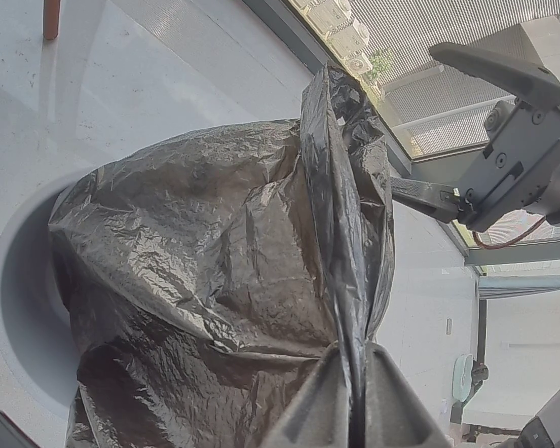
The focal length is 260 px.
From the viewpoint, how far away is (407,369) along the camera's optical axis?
3.526ft

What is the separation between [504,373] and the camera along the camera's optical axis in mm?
2021

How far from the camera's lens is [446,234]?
5.295 ft

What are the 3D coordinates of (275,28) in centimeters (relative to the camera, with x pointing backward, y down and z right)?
(-65.0, -55.3, -4.1)

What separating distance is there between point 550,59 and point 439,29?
390mm

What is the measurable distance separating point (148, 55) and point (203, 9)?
205 millimetres

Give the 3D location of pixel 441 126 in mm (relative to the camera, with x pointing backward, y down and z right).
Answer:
(-895, -404, 644)

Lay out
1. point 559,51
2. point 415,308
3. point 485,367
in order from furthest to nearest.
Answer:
point 485,367, point 415,308, point 559,51

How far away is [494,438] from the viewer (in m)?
1.959

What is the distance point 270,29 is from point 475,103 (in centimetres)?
76.0

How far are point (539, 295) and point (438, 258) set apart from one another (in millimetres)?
2037

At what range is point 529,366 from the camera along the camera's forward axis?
184.5cm

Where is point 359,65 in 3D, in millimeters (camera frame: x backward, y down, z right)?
(-772, -540, 246)

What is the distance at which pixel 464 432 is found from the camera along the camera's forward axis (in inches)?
80.71

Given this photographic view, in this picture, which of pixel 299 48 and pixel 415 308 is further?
pixel 415 308

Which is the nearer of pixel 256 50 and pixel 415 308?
pixel 256 50

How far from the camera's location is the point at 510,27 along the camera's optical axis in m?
0.437

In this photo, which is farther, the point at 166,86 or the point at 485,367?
the point at 485,367

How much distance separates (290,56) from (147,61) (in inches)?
16.98

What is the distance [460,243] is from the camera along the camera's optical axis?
1.771 m

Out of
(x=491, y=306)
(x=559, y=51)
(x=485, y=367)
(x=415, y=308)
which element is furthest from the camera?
(x=491, y=306)

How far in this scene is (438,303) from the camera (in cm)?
138.8

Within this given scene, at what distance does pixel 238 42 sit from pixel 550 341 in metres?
3.651
